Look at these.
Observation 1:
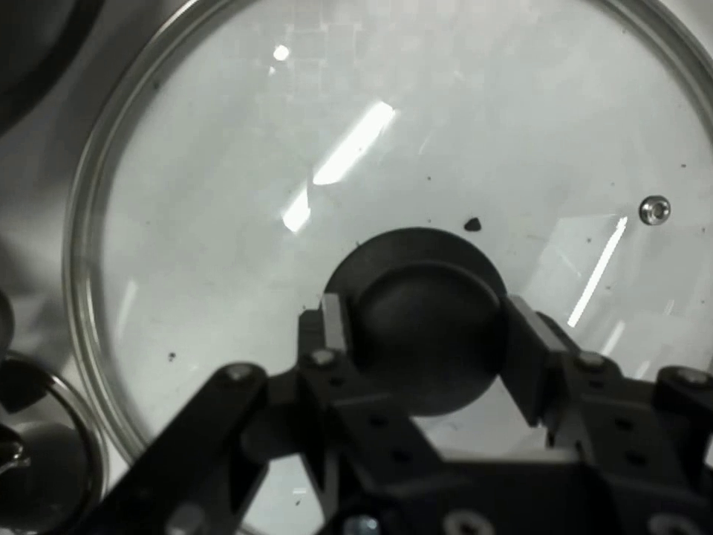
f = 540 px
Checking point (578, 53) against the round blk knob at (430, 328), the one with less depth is the round blk knob at (430, 328).
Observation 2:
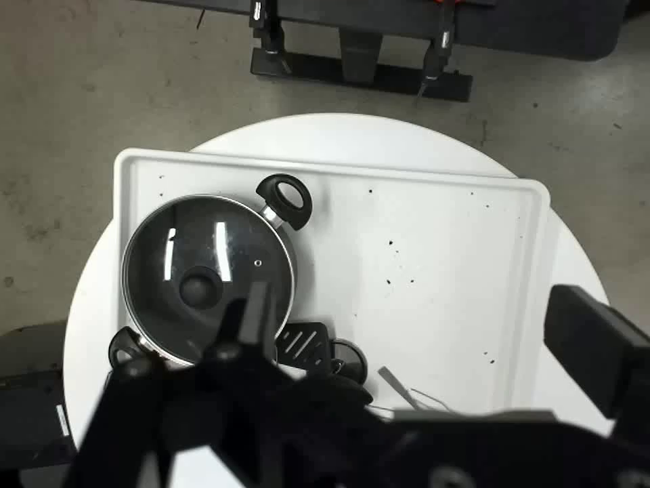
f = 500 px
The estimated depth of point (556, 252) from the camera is 74.2 cm.
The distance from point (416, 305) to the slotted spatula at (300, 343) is 18.6 cm.
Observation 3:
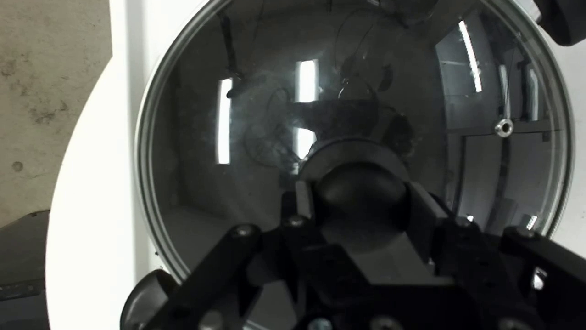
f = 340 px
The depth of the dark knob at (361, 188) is 14.7 cm.
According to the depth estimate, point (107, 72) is 30.2 cm from the camera.
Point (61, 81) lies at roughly 108.7 cm from the camera.
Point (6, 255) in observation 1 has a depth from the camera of 20.9 cm.
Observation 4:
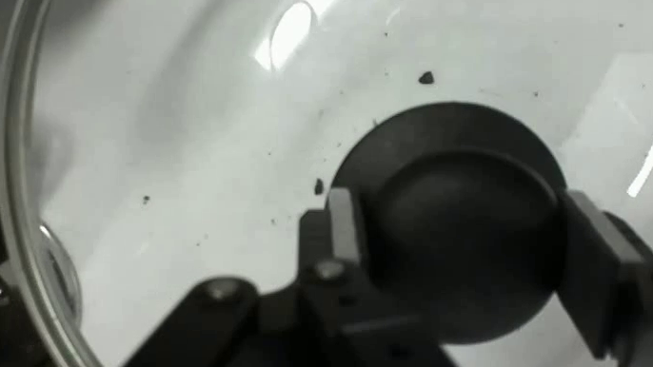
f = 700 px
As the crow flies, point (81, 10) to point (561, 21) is 18.9 cm.
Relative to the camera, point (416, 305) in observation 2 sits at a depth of 76.1 cm.
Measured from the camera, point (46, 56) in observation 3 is 107.3 cm away.
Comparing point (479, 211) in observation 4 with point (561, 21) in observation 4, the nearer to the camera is point (479, 211) in observation 4.
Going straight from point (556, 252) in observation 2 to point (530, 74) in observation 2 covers 90.4 cm.
